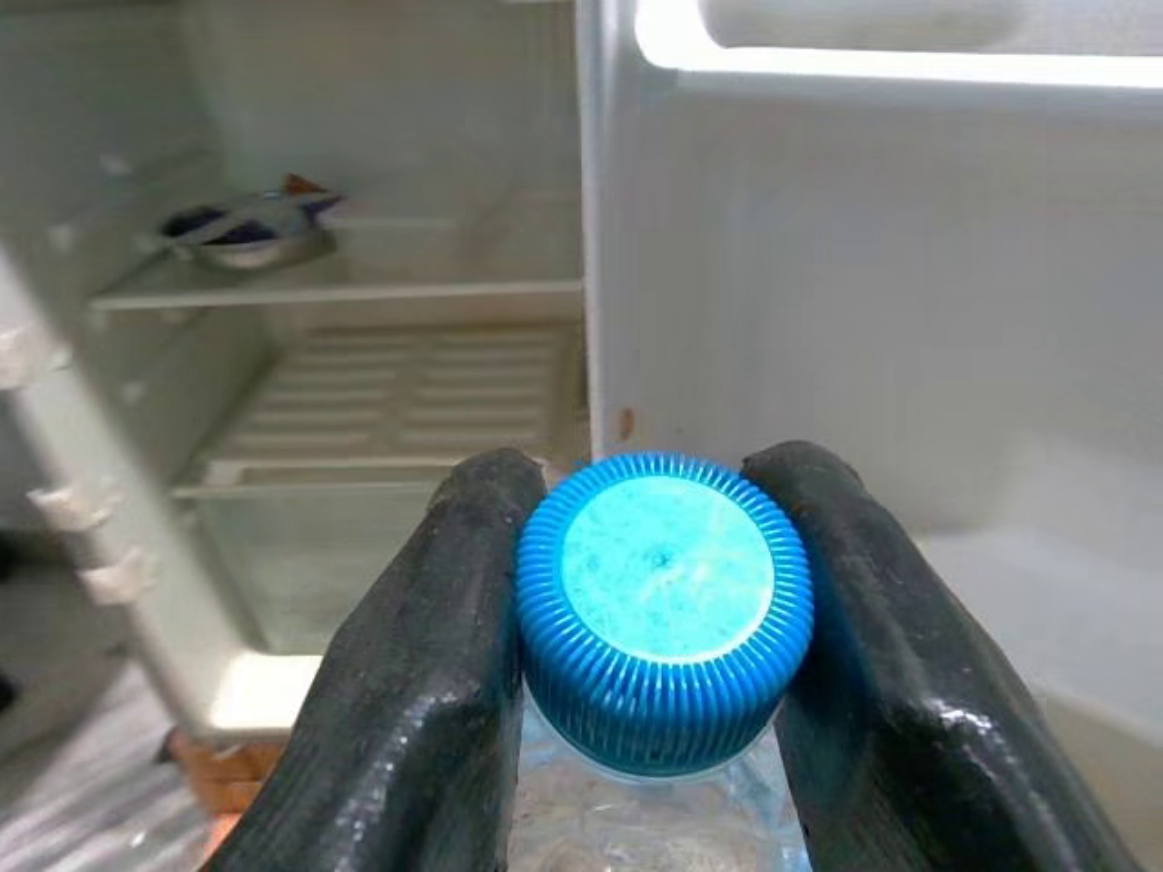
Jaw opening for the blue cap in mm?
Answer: Approximately 28 millimeters
